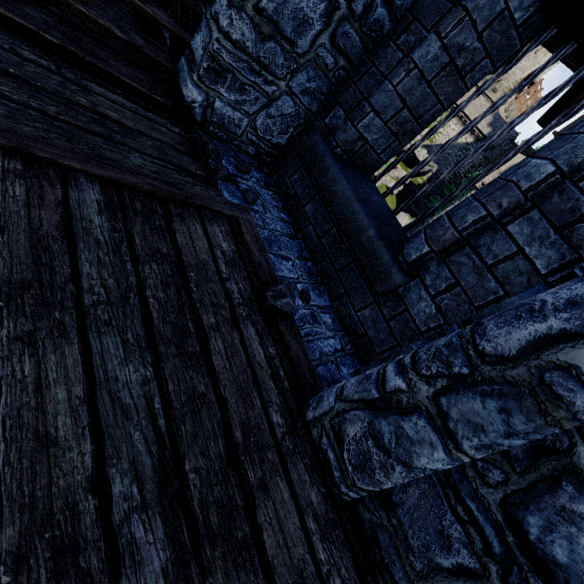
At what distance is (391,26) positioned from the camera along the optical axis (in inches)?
110

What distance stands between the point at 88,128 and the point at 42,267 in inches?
51.0

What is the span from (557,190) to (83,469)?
3022 mm

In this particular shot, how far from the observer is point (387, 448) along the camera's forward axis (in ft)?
4.57

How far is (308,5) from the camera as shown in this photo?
2.40 m

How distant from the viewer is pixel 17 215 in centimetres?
131

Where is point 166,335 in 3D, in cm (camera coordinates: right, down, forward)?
(-65, 22, 151)

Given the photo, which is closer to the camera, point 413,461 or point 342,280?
point 413,461

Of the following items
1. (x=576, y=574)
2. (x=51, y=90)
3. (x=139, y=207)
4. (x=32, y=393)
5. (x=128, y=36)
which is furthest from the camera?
(x=128, y=36)

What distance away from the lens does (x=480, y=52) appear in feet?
8.26

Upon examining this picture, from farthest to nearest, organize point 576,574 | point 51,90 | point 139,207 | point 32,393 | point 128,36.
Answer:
1. point 128,36
2. point 51,90
3. point 139,207
4. point 576,574
5. point 32,393

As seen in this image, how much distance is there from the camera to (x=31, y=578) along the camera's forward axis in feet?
2.72

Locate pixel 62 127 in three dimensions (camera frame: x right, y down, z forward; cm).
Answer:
(-145, -104, 185)

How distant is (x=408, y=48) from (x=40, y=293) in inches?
134

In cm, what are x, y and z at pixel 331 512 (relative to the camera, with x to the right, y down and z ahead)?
(22, 125, 165)

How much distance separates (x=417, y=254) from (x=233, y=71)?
2306 millimetres

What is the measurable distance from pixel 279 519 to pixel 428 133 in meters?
3.37

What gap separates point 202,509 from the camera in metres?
1.21

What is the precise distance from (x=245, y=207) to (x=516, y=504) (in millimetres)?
2618

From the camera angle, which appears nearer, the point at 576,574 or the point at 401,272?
the point at 576,574

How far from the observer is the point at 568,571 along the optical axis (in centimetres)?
117

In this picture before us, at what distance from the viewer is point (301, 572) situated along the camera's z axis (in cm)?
136
